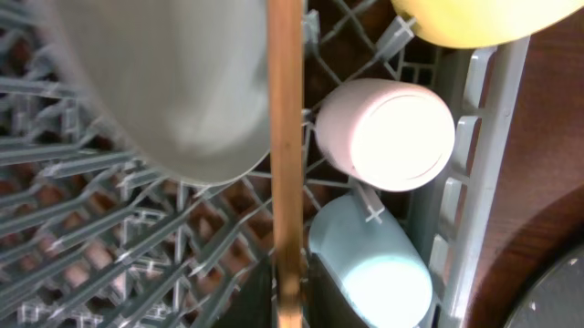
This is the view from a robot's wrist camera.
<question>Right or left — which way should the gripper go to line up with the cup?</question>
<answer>right</answer>
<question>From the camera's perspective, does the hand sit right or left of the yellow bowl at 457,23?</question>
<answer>left</answer>
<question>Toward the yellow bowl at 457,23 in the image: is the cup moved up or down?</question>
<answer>up</answer>
